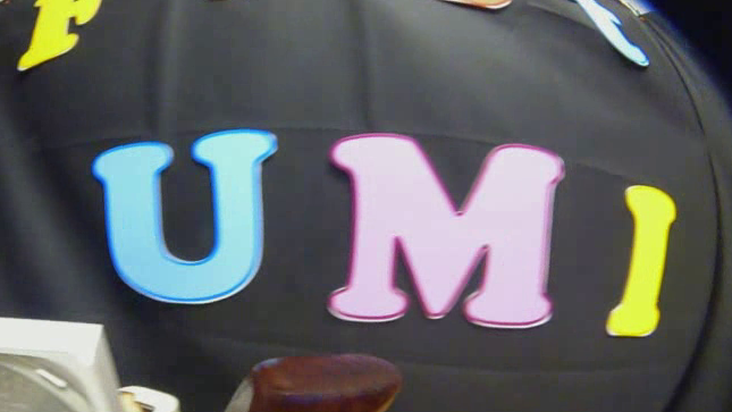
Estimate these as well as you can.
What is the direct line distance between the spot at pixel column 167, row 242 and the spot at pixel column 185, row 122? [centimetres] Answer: Best guess: 22.1 centimeters.
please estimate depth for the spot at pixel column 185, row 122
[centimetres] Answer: It's roughly 50.5 centimeters from the lens.
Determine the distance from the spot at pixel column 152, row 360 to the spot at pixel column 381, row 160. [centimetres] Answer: Estimated: 53.7 centimeters.
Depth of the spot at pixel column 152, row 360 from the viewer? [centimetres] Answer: Roughly 49.0 centimeters.
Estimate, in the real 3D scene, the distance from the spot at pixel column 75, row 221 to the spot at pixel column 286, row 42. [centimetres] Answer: Approximately 49.4 centimeters.
